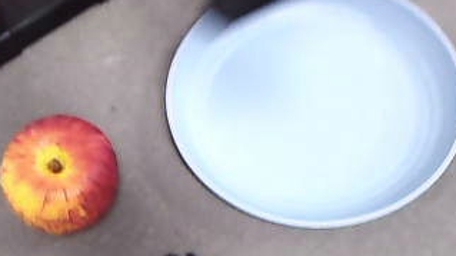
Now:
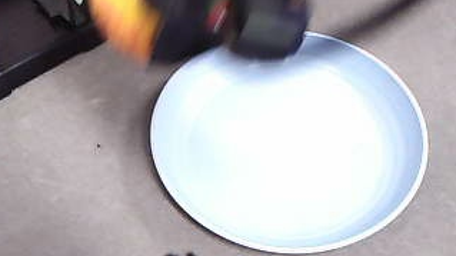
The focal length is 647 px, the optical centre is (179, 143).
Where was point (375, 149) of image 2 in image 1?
[409, 108]
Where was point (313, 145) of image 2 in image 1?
[341, 104]
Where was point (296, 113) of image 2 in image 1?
[323, 69]
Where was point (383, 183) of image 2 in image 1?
[417, 147]
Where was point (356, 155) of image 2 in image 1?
[388, 115]
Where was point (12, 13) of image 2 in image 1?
out of view
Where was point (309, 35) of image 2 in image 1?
out of view
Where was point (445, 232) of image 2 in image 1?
out of view
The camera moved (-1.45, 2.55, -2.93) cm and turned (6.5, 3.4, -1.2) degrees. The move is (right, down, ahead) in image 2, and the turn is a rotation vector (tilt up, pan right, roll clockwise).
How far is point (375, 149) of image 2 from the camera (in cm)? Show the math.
Match in image 1: (409, 108)
Lens distortion: small
Without the rotation = (409, 108) rotated by (-6.5, -3.4, 1.2) degrees = (367, 186)
Disparity in y = 186 - 149 = 37 px
Pixels from centre = 186 - 143 = 43 px
Depth = (focal length · move down - pixels from centre · move ahead) / disparity = (647 · 2.55 - 43 · (-2.93)) / 37 = (1649.85 - (-125.99)) / 37 = 1775.84 / 37 = 48.0 cm
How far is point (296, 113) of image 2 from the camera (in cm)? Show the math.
Match in image 1: (323, 69)
Lens distortion: small
Without the rotation = (323, 69) rotated by (-6.5, -3.4, 1.2) degrees = (283, 146)
Disparity in y = 146 - 113 = 33 px
Pixels from centre = 146 - 143 = 3 px
Depth = (focal length · move down - pixels from centre · move ahead) / disparity = (647 · 2.55 - 3 · (-2.93)) / 33 = (1649.85 - (-8.79)) / 33 = 1658.64 / 33 = 50.3 cm
